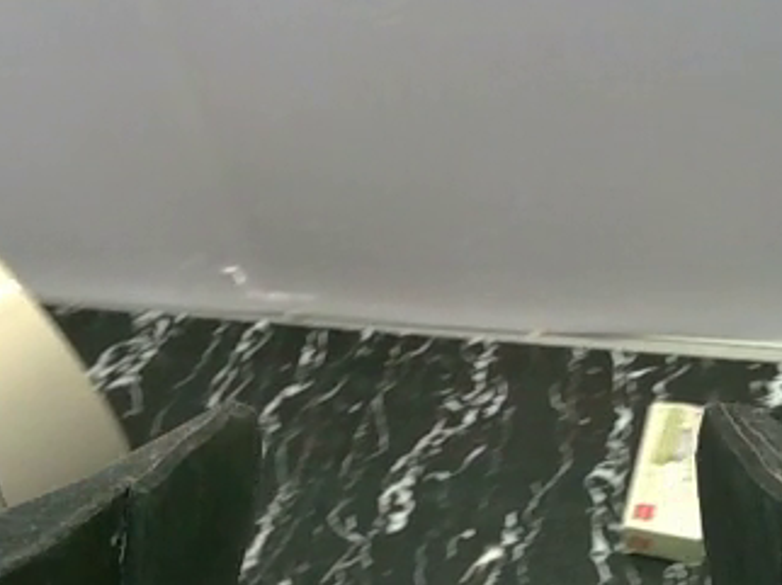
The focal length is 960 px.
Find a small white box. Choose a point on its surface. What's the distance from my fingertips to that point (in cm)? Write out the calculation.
Where the fingertips would meet: at (476, 420), depth: about 14.9 cm
Small white box: at (659, 527), depth: about 64.7 cm
Ahead = object depth - fingertip depth = 64.7 - 14.9 = 49.8 cm
Right of the fingertips: about 9.6 cm
Down from the fingertips: about 12.9 cm
Total distance = sqrt(ahead^2 + right^2 + down^2) = sqrt(49.8^2 + 9.6^2 + 12.9^2) = 52.3 cm
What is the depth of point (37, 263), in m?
0.94
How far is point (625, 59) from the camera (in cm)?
66.8
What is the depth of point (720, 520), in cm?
13.3
